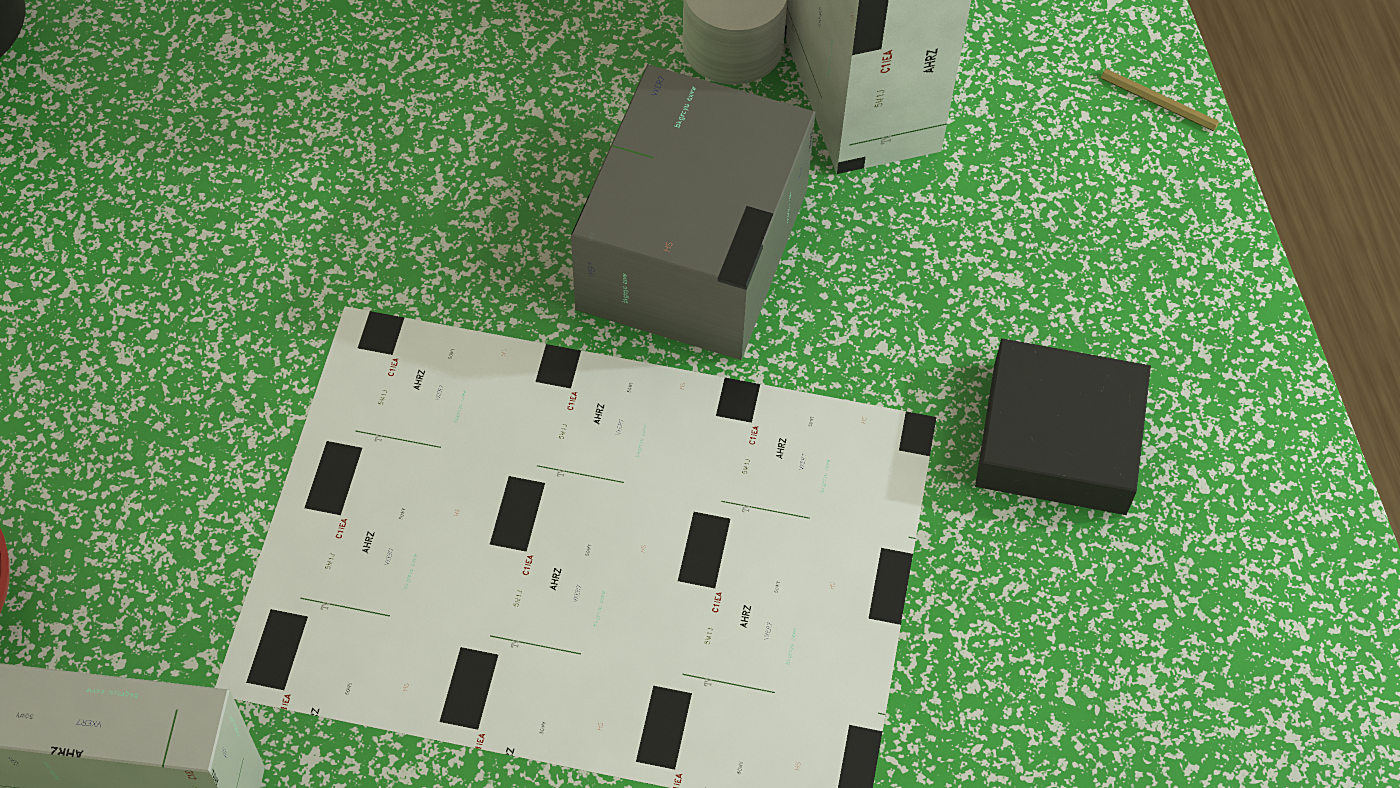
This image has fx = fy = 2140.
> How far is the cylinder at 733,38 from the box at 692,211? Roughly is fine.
Approx. 13 centimetres
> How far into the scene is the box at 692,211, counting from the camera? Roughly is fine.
Approx. 101 centimetres
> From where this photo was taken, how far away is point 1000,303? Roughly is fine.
Approx. 107 centimetres
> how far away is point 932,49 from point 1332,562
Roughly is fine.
Approx. 31 centimetres
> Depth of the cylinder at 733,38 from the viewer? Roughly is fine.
Approx. 110 centimetres
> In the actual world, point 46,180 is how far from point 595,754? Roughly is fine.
Approx. 42 centimetres
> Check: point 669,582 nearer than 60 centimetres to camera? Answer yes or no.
No
